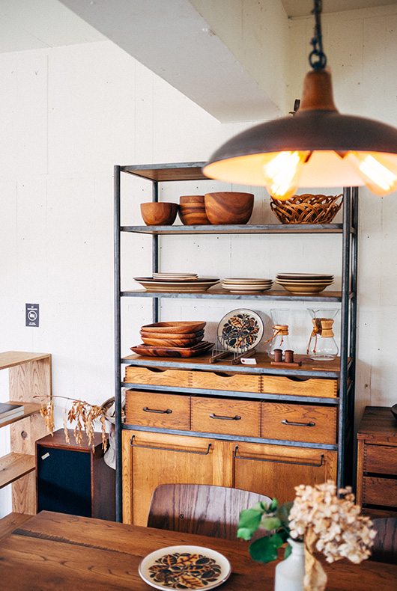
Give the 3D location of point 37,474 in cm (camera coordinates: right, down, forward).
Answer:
(-86, 96, 289)

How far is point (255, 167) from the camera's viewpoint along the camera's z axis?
120cm

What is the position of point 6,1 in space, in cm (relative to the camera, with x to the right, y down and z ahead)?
(-88, -135, 248)

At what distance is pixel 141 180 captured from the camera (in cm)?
308

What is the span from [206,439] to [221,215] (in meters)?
1.05

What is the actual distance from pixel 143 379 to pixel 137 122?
1.47 meters

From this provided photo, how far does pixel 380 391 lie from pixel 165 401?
3.59ft

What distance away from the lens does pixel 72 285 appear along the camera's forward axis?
324cm

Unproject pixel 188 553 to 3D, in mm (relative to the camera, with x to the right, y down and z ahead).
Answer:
(-27, 695, 1455)

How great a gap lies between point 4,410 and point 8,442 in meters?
0.57

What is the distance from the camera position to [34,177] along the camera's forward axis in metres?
3.28

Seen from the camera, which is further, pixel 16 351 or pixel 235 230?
pixel 16 351

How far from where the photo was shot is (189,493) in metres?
1.73

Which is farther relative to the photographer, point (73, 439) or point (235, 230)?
point (73, 439)

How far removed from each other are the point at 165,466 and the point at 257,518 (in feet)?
4.93

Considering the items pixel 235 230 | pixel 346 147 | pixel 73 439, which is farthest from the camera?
pixel 73 439

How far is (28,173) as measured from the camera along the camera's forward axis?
10.8 feet

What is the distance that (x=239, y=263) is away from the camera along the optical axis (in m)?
2.93

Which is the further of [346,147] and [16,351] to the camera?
[16,351]

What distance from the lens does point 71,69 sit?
3174 mm

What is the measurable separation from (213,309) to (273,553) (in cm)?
191

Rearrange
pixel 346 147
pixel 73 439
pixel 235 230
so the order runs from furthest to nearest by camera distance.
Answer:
pixel 73 439 > pixel 235 230 > pixel 346 147

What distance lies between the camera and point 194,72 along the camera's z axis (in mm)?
2125
